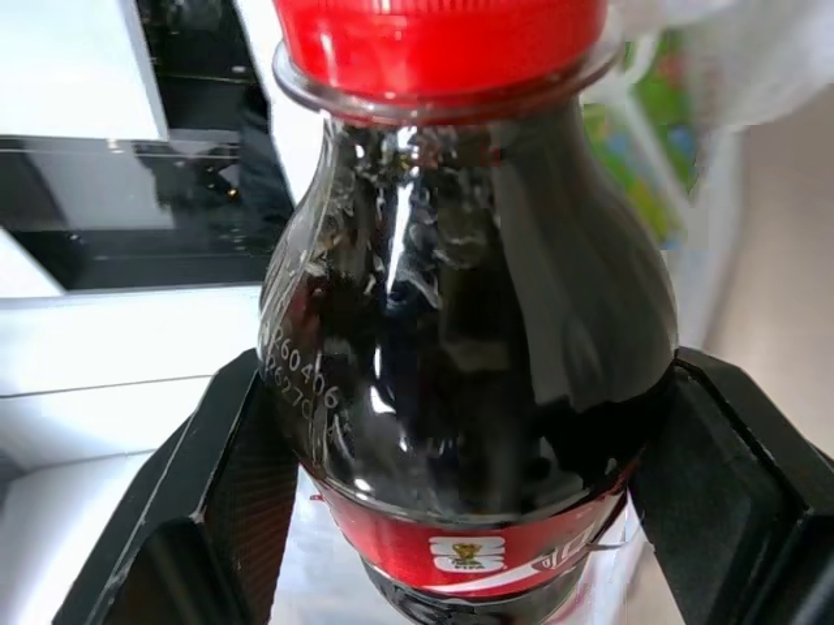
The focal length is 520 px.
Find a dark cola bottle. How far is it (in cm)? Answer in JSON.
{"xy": [421, 276], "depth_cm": 6.0}
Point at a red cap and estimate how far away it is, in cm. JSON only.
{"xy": [378, 48], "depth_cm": 5.1}
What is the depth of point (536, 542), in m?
0.072
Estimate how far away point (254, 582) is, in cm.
7.2
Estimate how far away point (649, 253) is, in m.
0.071
